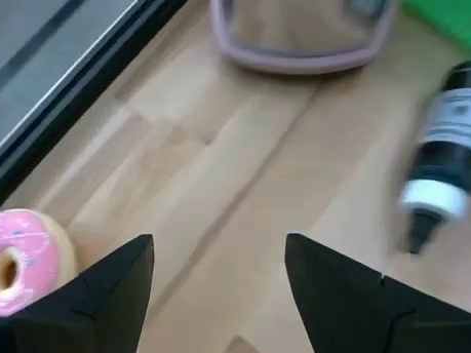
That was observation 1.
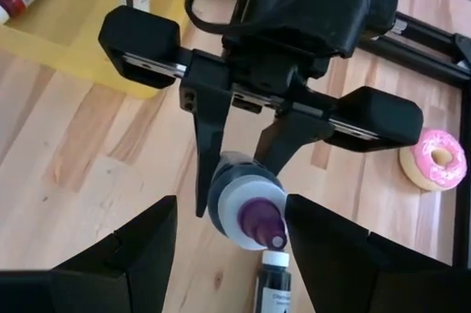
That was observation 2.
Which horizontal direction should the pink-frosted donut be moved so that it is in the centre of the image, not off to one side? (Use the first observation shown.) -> Right
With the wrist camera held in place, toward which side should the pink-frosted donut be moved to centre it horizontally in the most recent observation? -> Left
